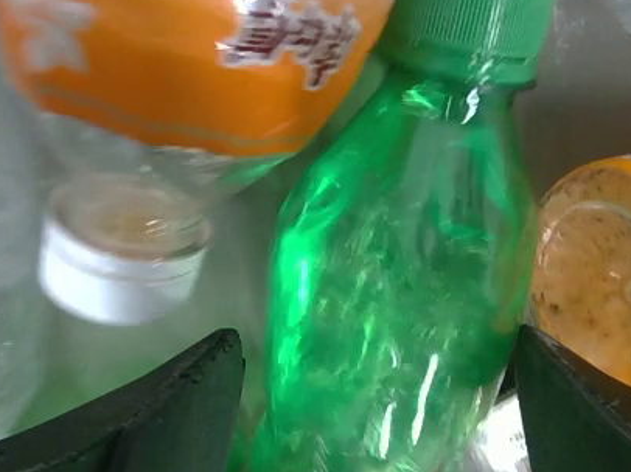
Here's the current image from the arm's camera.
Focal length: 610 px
distance from camera to the green cap at (x=470, y=19) - 10.2 cm.
distance from camera to point (x=104, y=331) - 17.6 cm.
distance from camera to point (x=244, y=230) - 16.4 cm.
distance from camera to point (x=588, y=78) - 15.1 cm.
